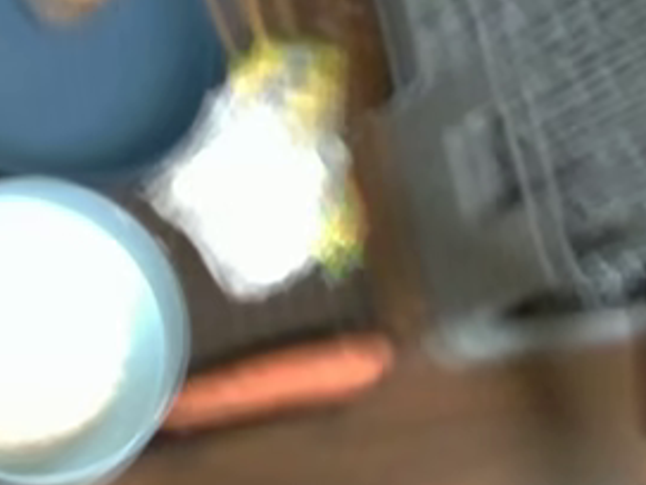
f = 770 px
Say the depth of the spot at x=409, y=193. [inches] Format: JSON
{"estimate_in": 20}
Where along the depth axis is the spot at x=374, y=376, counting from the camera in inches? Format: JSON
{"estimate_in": 16}
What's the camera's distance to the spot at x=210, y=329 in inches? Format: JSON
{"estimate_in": 15}
